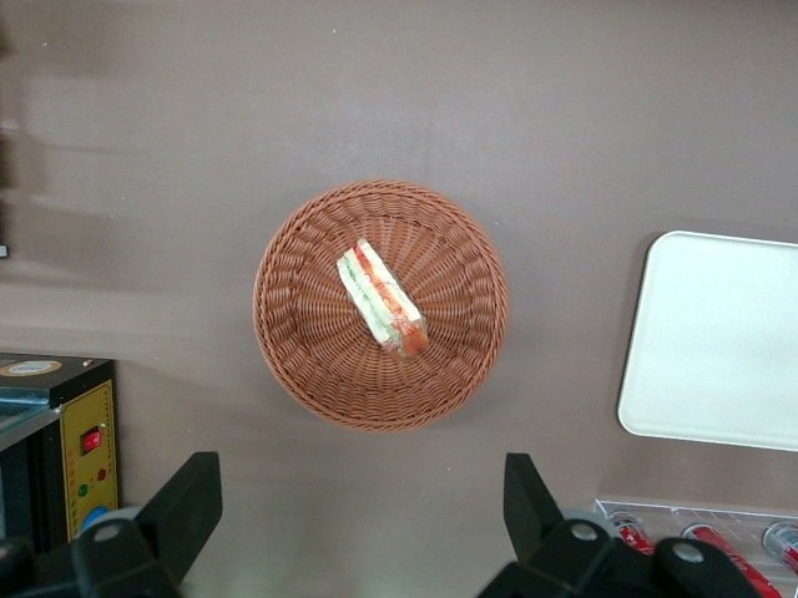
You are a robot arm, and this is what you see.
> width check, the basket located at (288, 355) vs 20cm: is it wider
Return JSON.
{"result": true}
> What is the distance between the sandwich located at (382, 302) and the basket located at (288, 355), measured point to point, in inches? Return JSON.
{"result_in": 6.1}
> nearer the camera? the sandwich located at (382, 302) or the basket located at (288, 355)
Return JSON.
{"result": "sandwich"}
